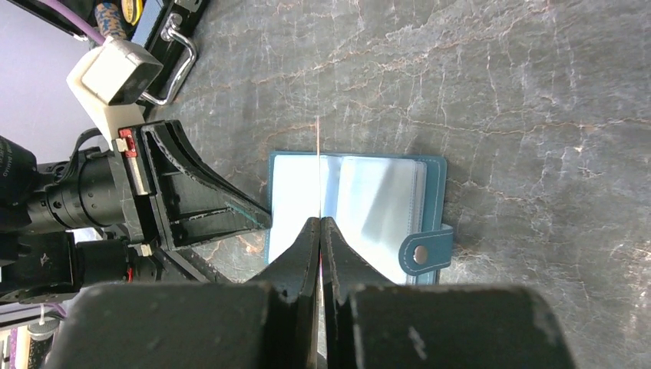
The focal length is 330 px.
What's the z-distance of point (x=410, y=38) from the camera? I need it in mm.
222 mm
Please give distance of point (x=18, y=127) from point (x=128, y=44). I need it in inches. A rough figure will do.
21 in
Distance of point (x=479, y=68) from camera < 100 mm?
no
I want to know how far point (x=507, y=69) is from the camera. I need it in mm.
184 mm
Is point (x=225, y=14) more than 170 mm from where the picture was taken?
yes
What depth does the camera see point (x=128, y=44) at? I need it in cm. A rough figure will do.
23 cm
